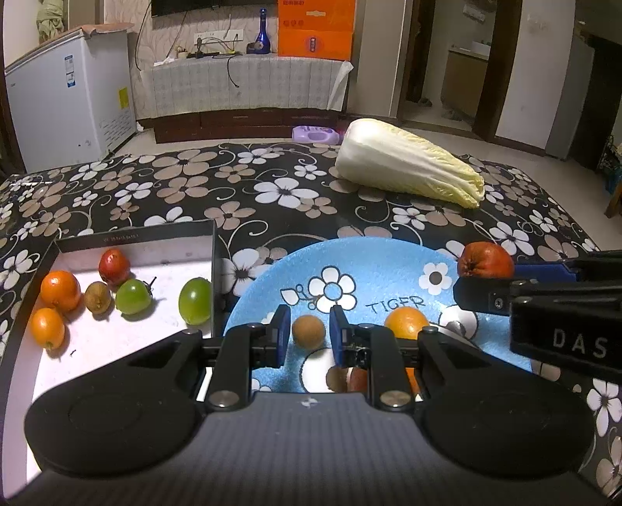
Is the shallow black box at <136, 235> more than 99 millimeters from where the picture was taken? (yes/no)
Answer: Yes.
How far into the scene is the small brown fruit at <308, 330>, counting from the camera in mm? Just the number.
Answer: 158
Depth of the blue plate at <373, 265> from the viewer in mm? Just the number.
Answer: 235
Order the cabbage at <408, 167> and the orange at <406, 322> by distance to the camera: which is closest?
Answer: orange
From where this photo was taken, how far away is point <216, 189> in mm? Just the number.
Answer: 349
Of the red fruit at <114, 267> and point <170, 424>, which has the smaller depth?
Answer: point <170, 424>
